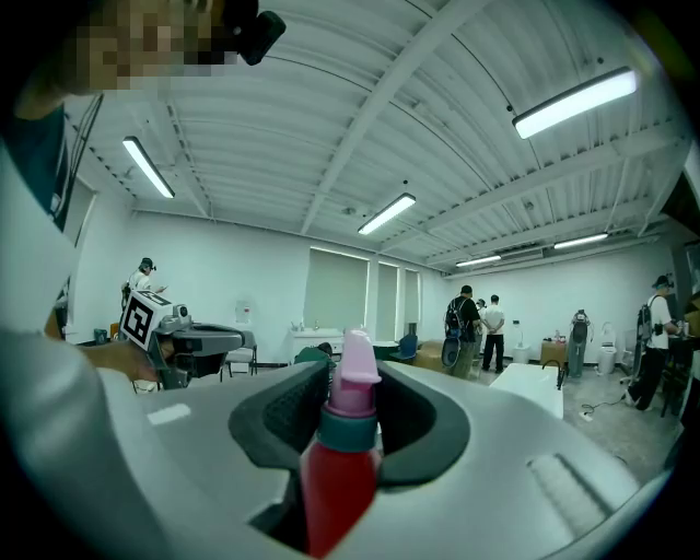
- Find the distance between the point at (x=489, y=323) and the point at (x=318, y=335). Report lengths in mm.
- The estimated distance from the point at (x=318, y=335) to the point at (x=489, y=323) is 3875 mm.
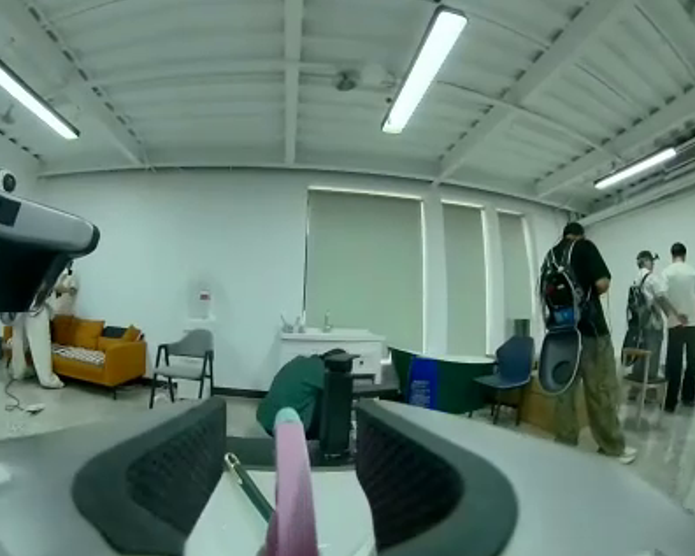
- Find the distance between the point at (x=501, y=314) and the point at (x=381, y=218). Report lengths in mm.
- The estimated distance from the point at (x=381, y=218) to the point at (x=501, y=314) is 2207 mm.
